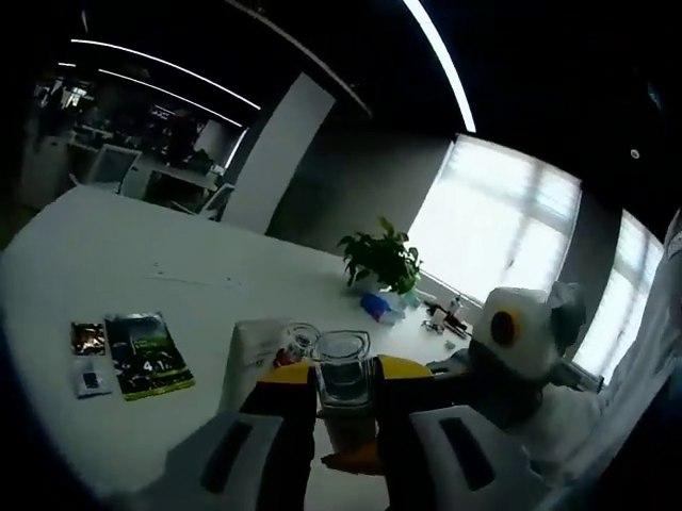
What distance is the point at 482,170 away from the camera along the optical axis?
2.148 m

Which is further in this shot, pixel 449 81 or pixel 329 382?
pixel 449 81

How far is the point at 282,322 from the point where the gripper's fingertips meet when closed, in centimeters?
7.6

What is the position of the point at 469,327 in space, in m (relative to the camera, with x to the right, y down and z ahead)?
(0.886, 0.513, 1.378)

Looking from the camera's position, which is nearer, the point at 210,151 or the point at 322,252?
the point at 322,252

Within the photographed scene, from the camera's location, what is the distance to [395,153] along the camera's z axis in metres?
2.779

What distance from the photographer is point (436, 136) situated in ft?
8.136

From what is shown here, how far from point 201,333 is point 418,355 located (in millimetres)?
630

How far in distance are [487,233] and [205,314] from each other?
2.464 m

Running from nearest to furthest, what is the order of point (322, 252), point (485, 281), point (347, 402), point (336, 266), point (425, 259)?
point (347, 402)
point (336, 266)
point (322, 252)
point (485, 281)
point (425, 259)

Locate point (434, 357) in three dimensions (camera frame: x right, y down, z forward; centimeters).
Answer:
(31.4, 35.9, 69.6)

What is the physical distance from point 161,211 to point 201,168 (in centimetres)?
294.8

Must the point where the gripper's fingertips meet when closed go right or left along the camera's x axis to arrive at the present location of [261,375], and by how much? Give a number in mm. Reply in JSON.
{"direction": "left", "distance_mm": 75}

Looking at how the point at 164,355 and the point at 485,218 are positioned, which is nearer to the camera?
the point at 164,355

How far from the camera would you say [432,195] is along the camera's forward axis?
2.484 m

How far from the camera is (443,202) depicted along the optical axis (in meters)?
2.386

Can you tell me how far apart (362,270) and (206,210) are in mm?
1436

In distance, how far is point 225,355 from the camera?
311mm

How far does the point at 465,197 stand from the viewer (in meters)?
2.242

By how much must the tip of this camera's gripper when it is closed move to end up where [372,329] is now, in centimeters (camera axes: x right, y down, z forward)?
(9.2, 19.3, 58.7)

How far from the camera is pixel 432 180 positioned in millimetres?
2441

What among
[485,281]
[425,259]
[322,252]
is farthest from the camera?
[425,259]

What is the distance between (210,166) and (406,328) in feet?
11.997

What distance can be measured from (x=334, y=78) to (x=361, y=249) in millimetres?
2668

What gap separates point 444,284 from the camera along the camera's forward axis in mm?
2194

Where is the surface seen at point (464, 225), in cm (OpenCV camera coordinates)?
(129.8, -33.2, 221.0)

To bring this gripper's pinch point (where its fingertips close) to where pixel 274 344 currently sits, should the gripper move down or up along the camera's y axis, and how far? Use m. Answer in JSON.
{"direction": "down", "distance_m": 0.027}
